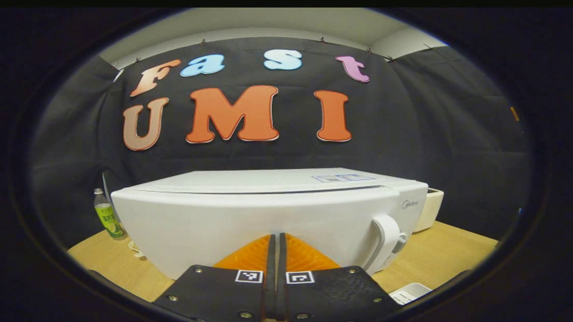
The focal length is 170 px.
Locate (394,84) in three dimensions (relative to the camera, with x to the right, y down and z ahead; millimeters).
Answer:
(672, -537, 761)

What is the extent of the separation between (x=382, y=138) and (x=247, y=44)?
0.882 metres

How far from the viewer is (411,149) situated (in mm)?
757

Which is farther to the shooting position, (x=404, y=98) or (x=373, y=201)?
(x=404, y=98)

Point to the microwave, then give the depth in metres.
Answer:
(263, 214), 0.148 metres

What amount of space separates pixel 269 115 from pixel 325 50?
1.915 feet

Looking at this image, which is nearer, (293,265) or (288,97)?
(293,265)

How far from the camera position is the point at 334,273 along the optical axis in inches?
3.03

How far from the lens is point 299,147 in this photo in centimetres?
67.9

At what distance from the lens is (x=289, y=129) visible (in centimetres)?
66.9

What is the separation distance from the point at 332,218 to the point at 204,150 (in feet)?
2.012

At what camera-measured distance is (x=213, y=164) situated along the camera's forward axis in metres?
0.632

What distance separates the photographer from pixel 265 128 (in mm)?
650

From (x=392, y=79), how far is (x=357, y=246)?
3.552 feet

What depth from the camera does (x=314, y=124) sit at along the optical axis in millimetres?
683

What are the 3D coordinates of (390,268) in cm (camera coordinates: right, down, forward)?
(23.0, 25.0, 23.0)

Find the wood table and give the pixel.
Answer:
[441, 244]

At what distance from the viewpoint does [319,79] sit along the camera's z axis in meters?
0.690

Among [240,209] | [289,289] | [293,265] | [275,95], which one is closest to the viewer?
[289,289]
